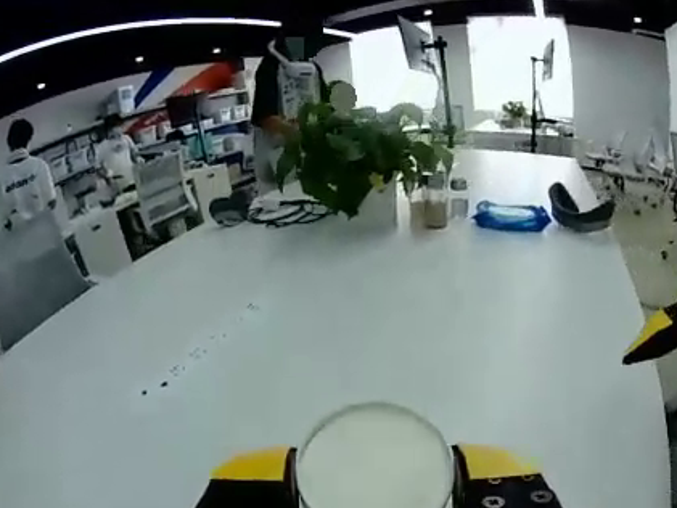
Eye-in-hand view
How far off is the surface at (158, 106) from whoever took this picture? Answer: roughly 463.8 centimeters
How far off is the surface at (153, 201) from whoever took this picture? Answer: roughly 260.2 centimeters
How far off is the surface at (205, 468) from whoever took this picture? Answer: roughly 27.7 centimeters
How far off is the surface at (193, 240) from whoever took this picture? Answer: roughly 97.6 centimeters
How far off is the surface at (438, 108) from whoever took this picture? Answer: roughly 216.3 centimeters
